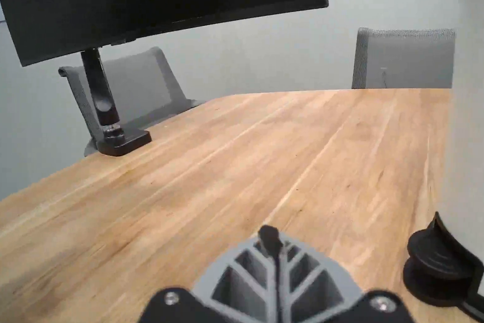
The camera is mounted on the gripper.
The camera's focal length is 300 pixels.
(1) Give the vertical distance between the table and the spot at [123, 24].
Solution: 25.1 cm
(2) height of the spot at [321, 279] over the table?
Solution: 14.0 cm
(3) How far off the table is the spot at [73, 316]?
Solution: 0.0 cm
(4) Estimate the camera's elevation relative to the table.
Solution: 21.2 cm
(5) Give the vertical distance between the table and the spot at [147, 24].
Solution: 24.2 cm
